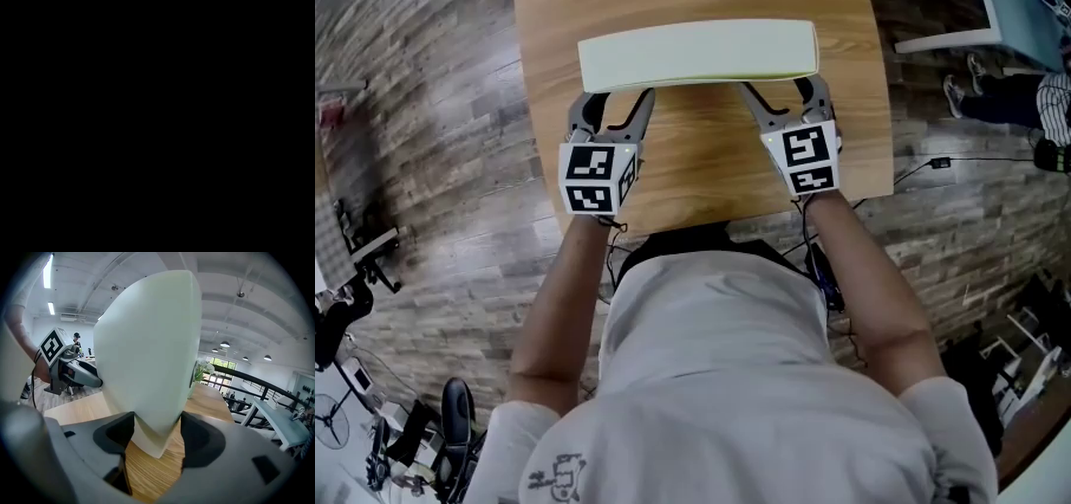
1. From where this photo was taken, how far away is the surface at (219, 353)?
556.5 cm
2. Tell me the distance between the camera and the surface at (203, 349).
625.6 cm
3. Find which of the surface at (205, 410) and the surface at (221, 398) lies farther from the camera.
the surface at (221, 398)
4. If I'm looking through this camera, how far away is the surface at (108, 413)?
27.9 cm
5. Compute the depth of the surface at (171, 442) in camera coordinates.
19.8 cm
